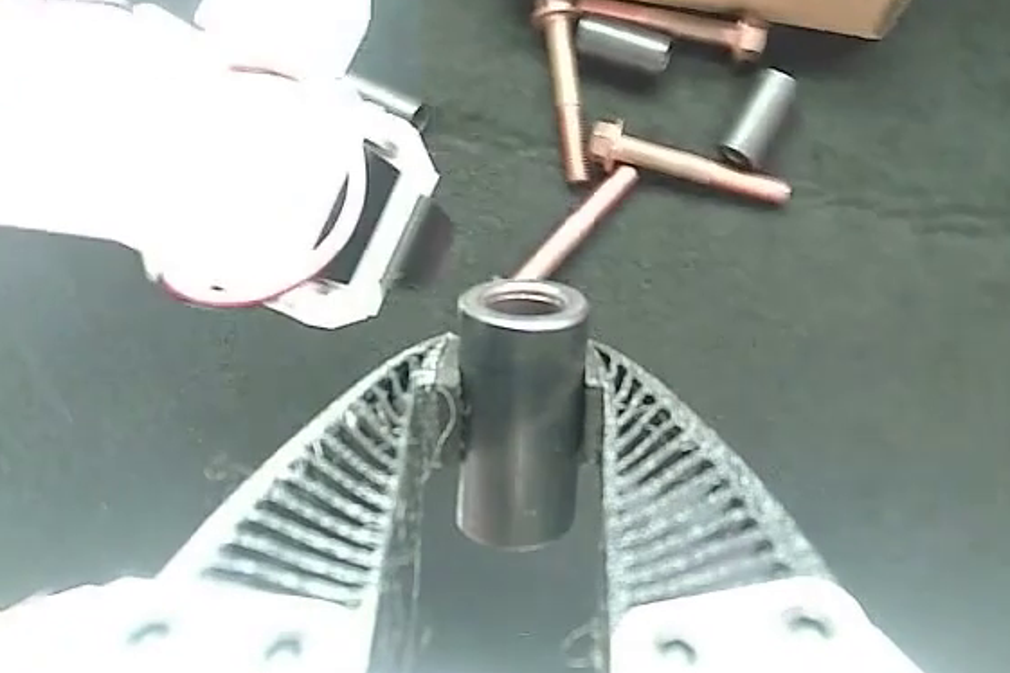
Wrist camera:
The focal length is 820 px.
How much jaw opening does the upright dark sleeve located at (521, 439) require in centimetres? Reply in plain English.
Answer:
1.7 centimetres, roughly.
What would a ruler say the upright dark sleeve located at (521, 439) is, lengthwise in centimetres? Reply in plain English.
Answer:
About 4.1 centimetres, I think.
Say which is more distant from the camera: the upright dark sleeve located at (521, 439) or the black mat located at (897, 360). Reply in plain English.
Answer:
The black mat sits farther back.
